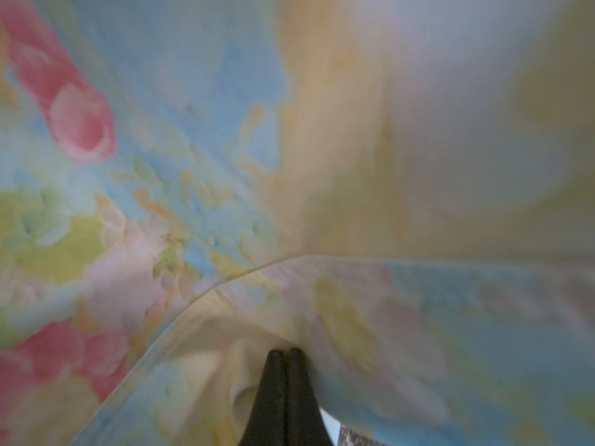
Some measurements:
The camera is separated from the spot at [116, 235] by 3.0 in.
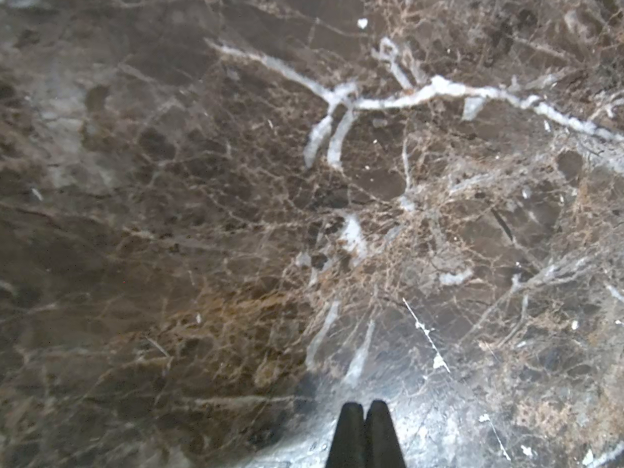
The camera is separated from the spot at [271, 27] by 4.8 in.
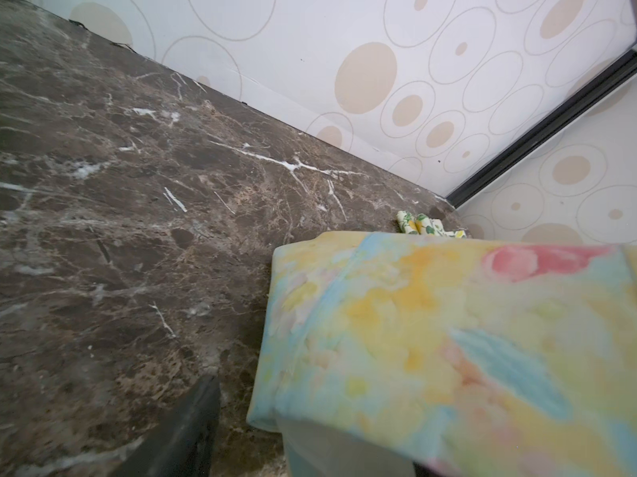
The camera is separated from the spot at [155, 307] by 6.5 in.
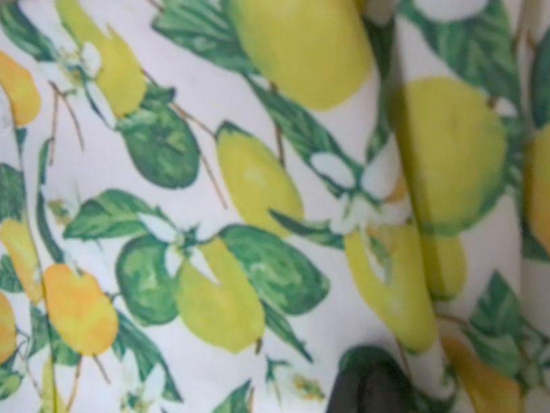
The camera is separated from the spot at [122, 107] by 3.8 in.
